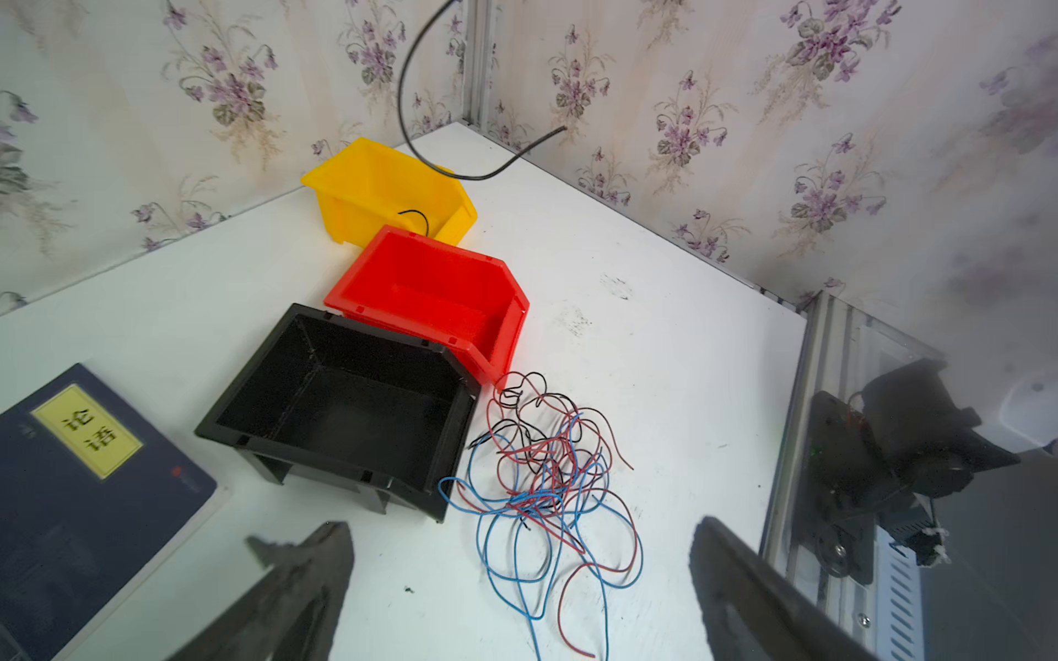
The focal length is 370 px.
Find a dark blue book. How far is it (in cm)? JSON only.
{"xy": [104, 497], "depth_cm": 27.8}
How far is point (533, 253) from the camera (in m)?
0.545
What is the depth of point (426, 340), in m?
0.329
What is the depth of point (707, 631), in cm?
8.9
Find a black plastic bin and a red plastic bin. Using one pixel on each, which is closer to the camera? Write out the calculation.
Black plastic bin: pixel (347, 407), depth: about 35.8 cm
Red plastic bin: pixel (420, 287), depth: about 45.0 cm
Compare the depths: 35.8 < 45.0
Answer: black plastic bin
